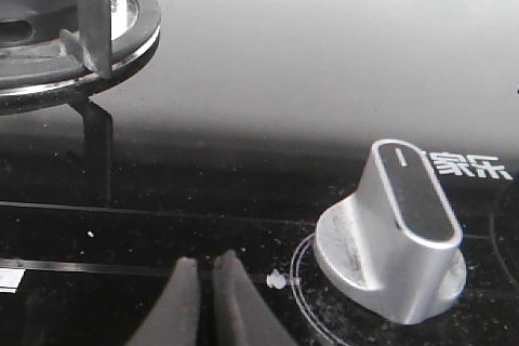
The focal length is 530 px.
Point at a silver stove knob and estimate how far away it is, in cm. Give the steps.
Position in the image: (387, 242)
Endpoints: (357, 301), (441, 186)
Size in the image = sqrt((441 - 357)^2 + (301 - 186)^2) = 142 px
Physical size: about 4.1 cm
Distance from the camera = focal length * physical size / size in the image = 530 * 4.1 / 142 = 15.3 cm
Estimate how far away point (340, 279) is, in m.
0.157
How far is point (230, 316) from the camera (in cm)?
8.0
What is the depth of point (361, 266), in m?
0.154
